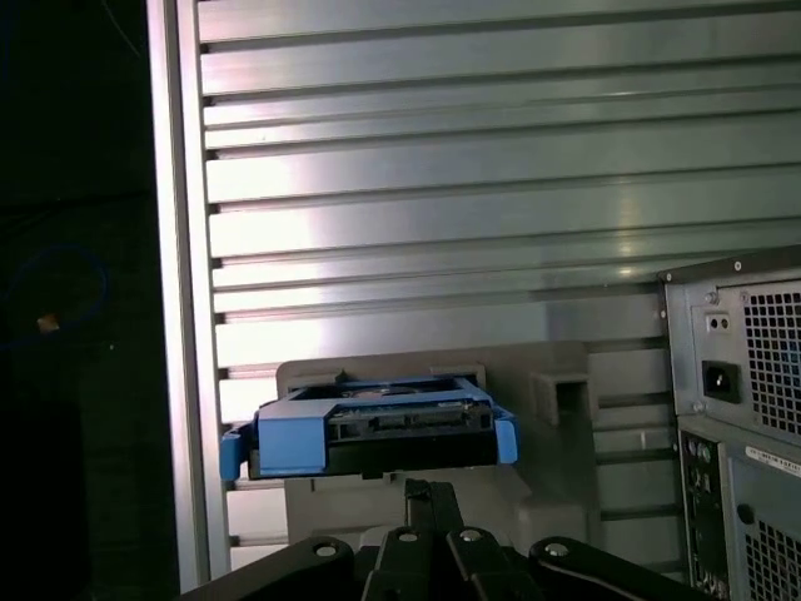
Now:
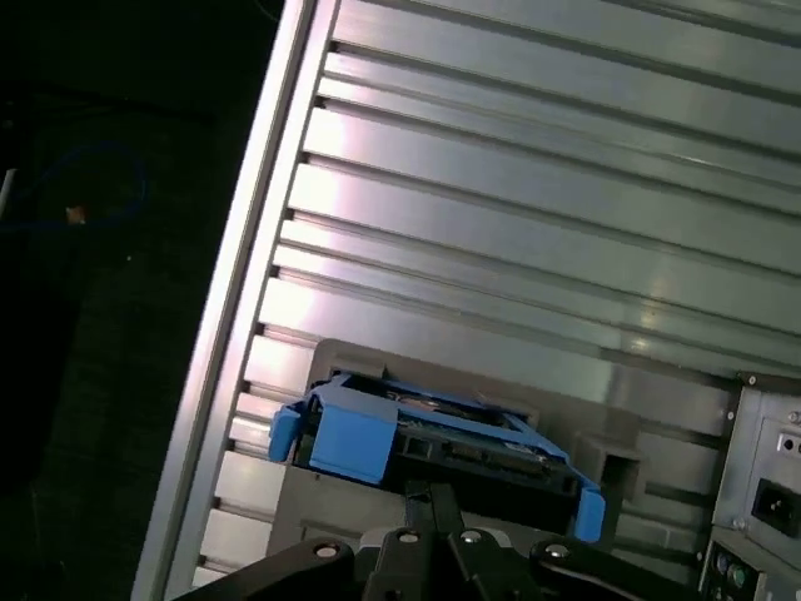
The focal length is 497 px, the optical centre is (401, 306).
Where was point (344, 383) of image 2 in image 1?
[295, 397]
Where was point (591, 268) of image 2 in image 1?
[499, 224]
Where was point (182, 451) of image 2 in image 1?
[187, 504]
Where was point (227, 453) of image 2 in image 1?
[229, 494]
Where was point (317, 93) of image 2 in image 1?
[205, 147]
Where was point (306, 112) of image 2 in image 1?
[201, 167]
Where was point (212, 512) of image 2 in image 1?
[232, 550]
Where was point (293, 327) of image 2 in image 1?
[253, 362]
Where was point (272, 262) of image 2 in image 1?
[214, 311]
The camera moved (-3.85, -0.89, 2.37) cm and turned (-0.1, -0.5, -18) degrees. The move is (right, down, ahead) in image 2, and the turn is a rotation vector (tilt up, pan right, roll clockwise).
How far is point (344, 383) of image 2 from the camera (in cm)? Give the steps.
In image 1: (295, 397)
Lens distortion: small
Without the rotation = (295, 397) rotated by (0.1, 0.5, 18) degrees = (277, 359)
Disparity in x = 277 − 344 = -67 px
Pixels from centre = 277 − 401 = -124 px
Depth = (focal length × move right − pixels from centre × move ahead) ÷ disparity = (497 × (-3.85) − (-124) × 2.37) ÷ (-67) = (-1913.45 − (-293.88)) ÷ (-67) = -1619.57 ÷ (-67) = 24.2 cm
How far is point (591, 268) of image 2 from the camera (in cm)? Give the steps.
In image 1: (499, 224)
Lens distortion: small
Without the rotation = (499, 224) rotated by (0.1, 0.5, 18) degrees = (524, 258)
Disparity in x = 524 − 591 = -67 px
Pixels from centre = 524 − 401 = 123 px
Depth = (focal length × move right − pixels from centre × move ahead) ÷ disparity = (497 × (-3.85) − 123 × 2.37) ÷ (-67) = (-1913.45 − 291.51) ÷ (-67) = -2204.96 ÷ (-67) = 32.9 cm
